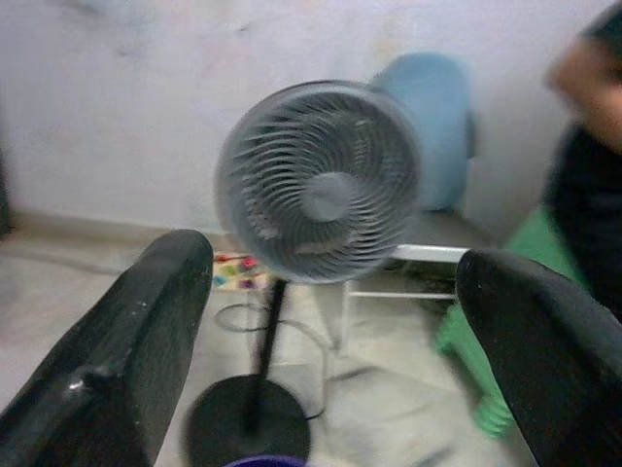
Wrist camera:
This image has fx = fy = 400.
Measured from the camera, the spot at (308, 187) is 512 millimeters away.
Measured from the camera, the spot at (548, 223) is 918 millimeters away.
Measured from the camera, the spot at (389, 104) is 486 millimeters away.
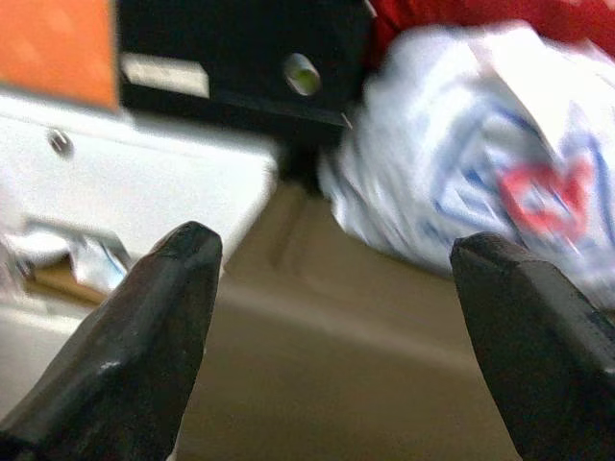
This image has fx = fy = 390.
Measured from the camera, the spot at (227, 140) is 382 millimeters away.
Measured from the camera, the spot at (535, 68) is 300 millimeters away.
Measured from the camera, the spot at (251, 257) is 301 millimeters away.
